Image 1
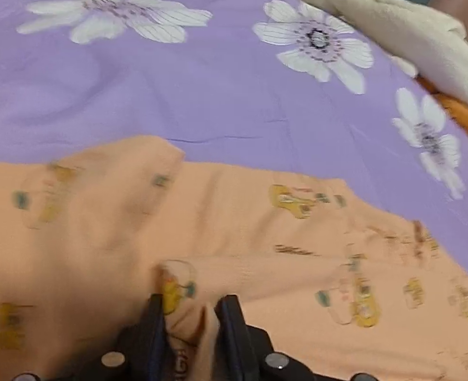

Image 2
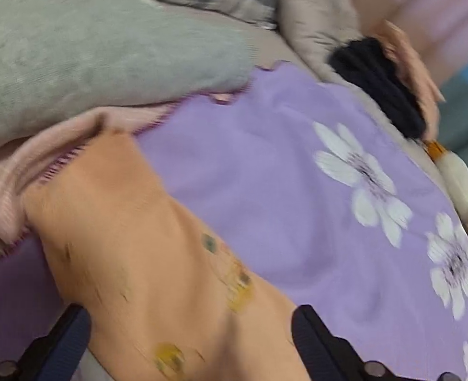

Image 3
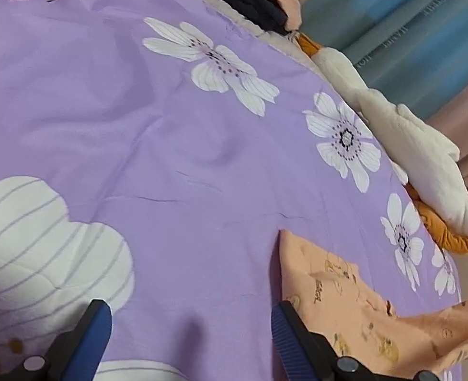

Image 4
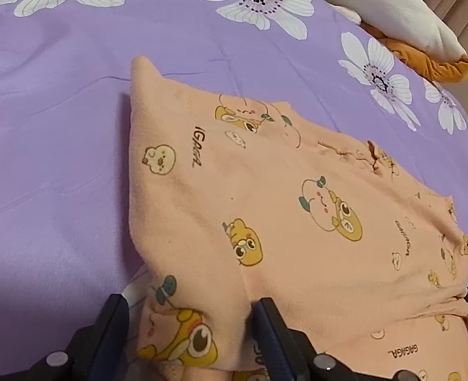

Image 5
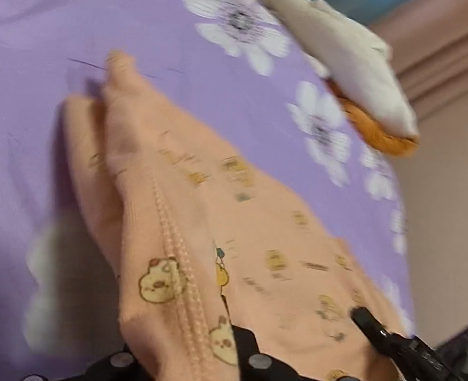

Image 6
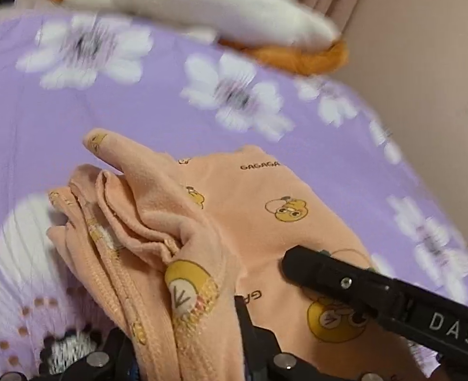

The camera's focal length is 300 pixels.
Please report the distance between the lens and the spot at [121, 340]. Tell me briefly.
Roughly 8.3 cm from the viewpoint.
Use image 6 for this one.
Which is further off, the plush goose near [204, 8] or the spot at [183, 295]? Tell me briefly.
The plush goose near [204, 8] is the farther one.
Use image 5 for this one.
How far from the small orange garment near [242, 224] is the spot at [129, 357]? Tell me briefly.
Somewhere around 15.8 cm.
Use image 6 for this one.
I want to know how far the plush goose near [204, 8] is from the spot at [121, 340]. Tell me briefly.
About 68.1 cm apart.
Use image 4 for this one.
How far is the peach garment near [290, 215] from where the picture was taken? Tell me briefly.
About 15.1 cm from the camera.
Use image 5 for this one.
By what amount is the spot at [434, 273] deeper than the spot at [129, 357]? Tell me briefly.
Around 100.3 cm, I think.
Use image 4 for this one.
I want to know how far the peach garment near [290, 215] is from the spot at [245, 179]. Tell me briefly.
2.9 cm
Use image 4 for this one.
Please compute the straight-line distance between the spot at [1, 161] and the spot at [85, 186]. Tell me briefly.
Around 4.7 cm, point to point.
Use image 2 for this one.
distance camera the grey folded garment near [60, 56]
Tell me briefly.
The depth is 9.7 cm.
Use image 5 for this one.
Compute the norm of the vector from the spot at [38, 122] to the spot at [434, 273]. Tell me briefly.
Around 144.9 cm.
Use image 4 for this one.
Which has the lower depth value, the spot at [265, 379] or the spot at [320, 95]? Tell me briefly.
It looks like the spot at [265, 379] is nearer.
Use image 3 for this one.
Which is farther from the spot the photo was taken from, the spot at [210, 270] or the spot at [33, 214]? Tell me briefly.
Farther: the spot at [210, 270]
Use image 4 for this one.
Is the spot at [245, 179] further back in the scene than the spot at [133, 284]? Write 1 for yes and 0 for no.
1
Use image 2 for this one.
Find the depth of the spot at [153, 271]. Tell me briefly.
That's 13.3 cm.
